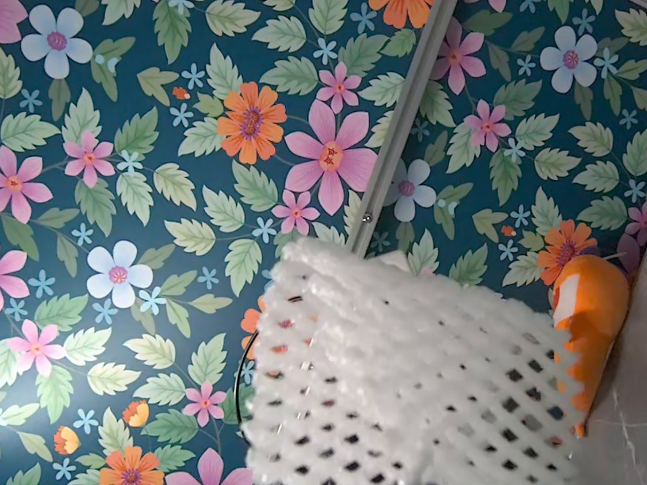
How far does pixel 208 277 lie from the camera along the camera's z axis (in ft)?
2.44

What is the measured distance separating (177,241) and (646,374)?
0.65 metres

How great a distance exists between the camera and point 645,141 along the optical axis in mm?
681

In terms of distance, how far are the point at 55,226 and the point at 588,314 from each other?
2.419 ft

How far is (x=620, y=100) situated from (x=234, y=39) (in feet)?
1.86

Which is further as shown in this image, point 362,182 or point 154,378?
point 154,378

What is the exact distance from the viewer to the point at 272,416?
0.12 m

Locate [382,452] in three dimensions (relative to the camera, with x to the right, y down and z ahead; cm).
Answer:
(1.4, 4.4, 11.0)

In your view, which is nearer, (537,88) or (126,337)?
(537,88)

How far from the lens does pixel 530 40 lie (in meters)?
0.67

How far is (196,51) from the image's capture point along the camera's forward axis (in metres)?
0.70

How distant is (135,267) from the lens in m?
0.75

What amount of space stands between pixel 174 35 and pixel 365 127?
28.0 cm

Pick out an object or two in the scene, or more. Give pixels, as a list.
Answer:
- white foam net (404, 406)

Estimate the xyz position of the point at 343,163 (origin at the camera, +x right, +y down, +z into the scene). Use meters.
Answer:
(0.034, -0.108, 0.708)

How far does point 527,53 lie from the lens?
2.213 ft

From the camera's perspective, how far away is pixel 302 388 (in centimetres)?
12.2
